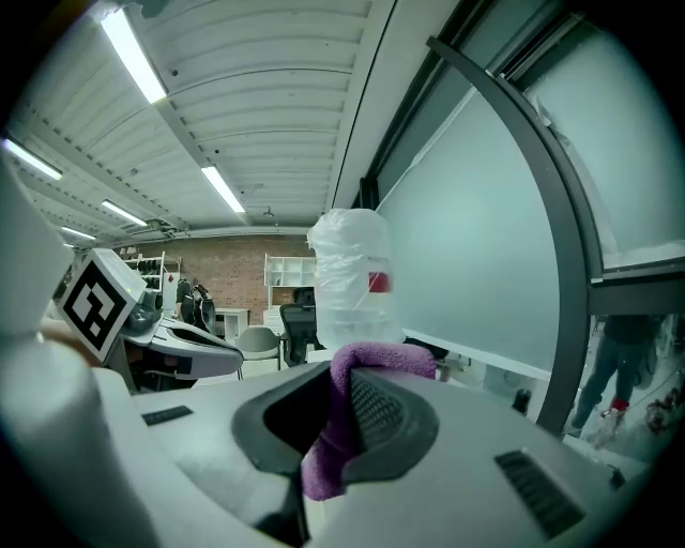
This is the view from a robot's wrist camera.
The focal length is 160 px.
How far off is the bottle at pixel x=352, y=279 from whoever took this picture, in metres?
0.408 m
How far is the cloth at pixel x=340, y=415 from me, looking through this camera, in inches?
3.6 in
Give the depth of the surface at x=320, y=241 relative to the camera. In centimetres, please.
46.4 cm
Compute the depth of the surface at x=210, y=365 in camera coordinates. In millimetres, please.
120 mm
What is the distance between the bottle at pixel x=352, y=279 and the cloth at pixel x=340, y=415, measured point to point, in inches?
13.0 in
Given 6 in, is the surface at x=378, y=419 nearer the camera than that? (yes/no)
Yes
